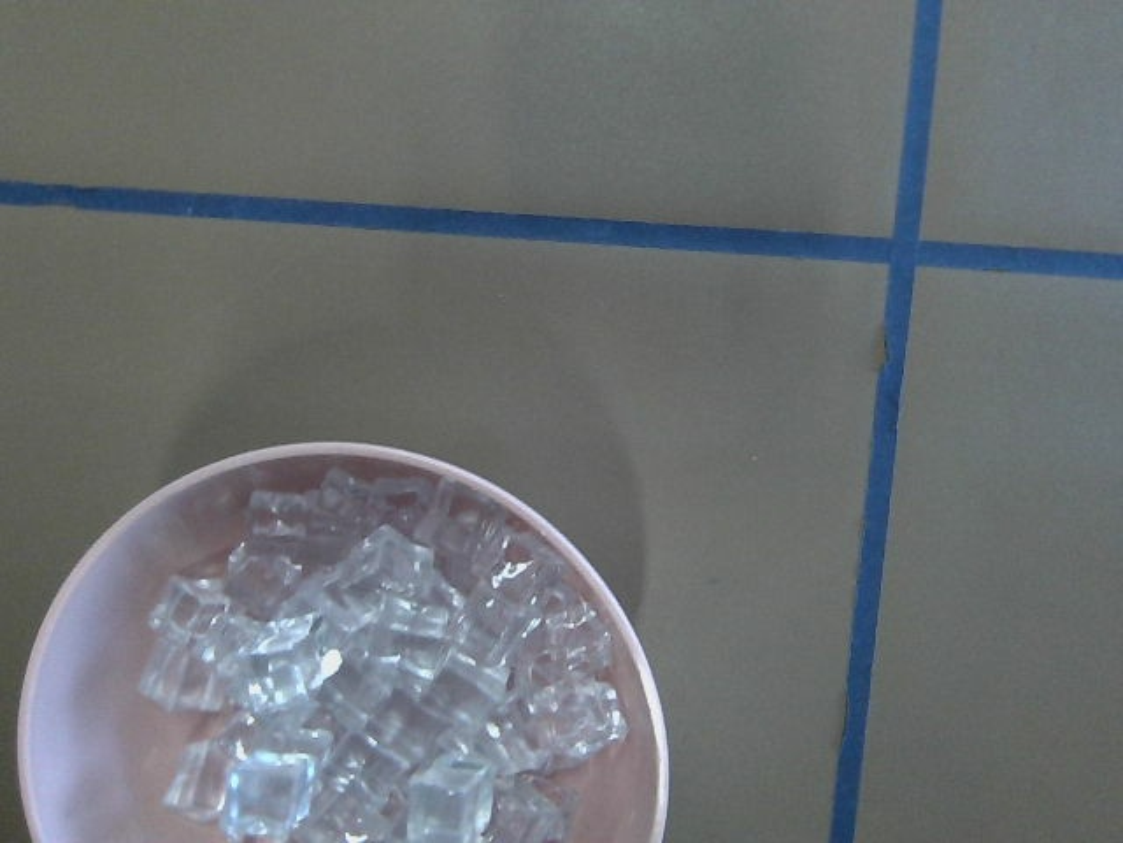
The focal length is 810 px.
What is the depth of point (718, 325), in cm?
32.9
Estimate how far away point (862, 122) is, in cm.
32.0
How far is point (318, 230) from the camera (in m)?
0.33
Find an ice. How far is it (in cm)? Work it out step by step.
Pixel: (450, 791)
Opposite edges: (408, 797), (491, 801)
Size in the image = √((491 − 408)² + (801 − 797)²) = 83 px
Real size ≈ 2.8 cm
Depth = focal length × real size / size in the image = 810 × 2.8 / 83 = 27.3 cm
